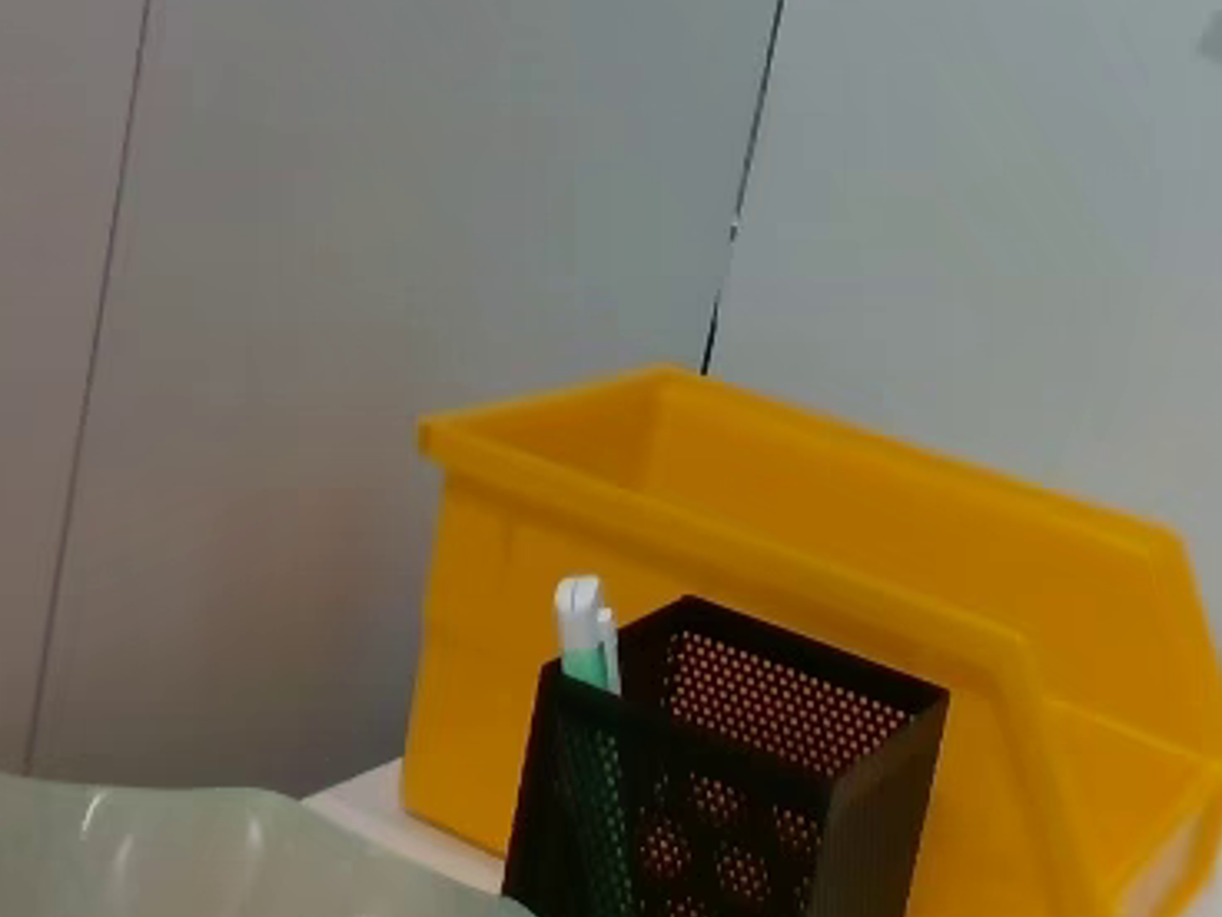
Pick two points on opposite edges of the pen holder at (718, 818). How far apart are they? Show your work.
Actual span ~ 9.4 cm
Edges: (522, 779), (916, 862)
Span in the image = sqrt((916 - 522)**2 + (862 - 779)**2) = 403 px
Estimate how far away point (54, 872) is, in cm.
44.0
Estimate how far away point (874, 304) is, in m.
0.889
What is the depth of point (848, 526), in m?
0.638
